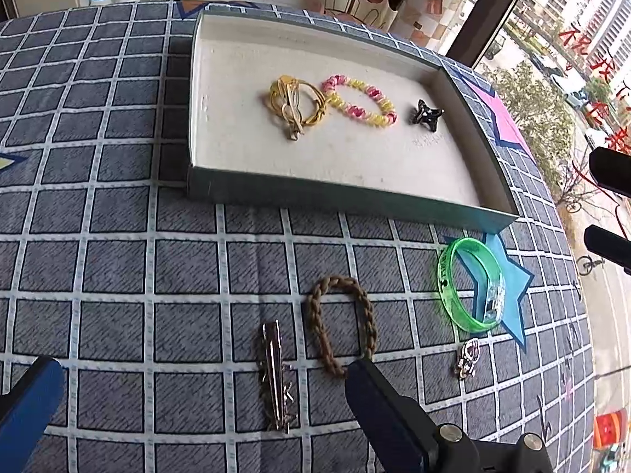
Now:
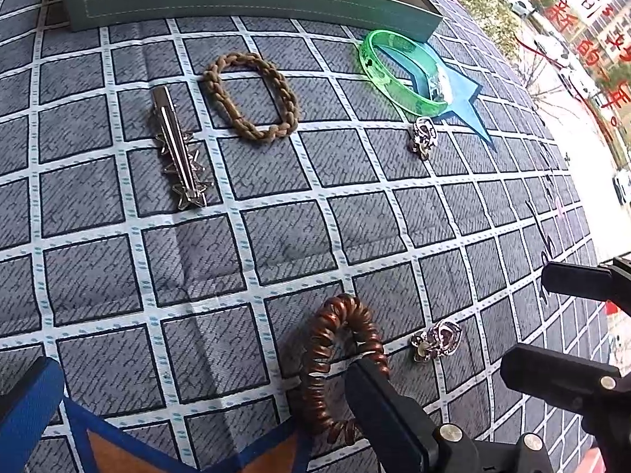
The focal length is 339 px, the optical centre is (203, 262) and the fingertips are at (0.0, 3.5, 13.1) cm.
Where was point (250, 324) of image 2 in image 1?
out of view
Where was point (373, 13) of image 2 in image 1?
[460, 217]
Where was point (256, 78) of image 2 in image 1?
[349, 302]
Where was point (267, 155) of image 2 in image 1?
[341, 387]
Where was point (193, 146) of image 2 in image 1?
[287, 375]
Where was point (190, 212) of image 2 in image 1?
[274, 432]
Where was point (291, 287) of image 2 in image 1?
out of view
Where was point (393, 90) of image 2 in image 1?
[456, 311]
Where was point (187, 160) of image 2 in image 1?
[282, 393]
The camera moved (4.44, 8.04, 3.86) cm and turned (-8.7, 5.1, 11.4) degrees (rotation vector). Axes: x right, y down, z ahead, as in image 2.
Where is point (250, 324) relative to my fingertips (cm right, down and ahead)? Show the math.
In image 1: out of view, so can't triangulate
Depth by eye ≈ 13.4 cm
Right of the camera = (x − centre x) × depth / focal length = (250 − 203) × 13.4 / 339 = 1.9 cm
Down from the camera = (y − centre y) × depth / focal length = (324 − 262) × 13.4 / 339 = 2.5 cm
From the fingertips = (right, down, depth) − fingertips = (1.9, 2.5, 13.4) − (0.0, 3.5, 13.1) = (1.9, -1.0, 0.3) cm
Between the fingers? maybe
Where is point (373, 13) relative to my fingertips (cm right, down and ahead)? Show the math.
In image 1: (460, 217)
Lens distortion: too large to triangulate
Depth by eye ≈ 17.7 cm
Right of the camera ≈ 12.7 cm
Down from the camera ≈ -18.6 cm
From the fingertips = (right, down, depth) − fingertips = (12.7, -18.6, 17.7) − (0.0, 3.5, 13.1) = (12.7, -22.1, 4.6) cm
Between the fingers? no
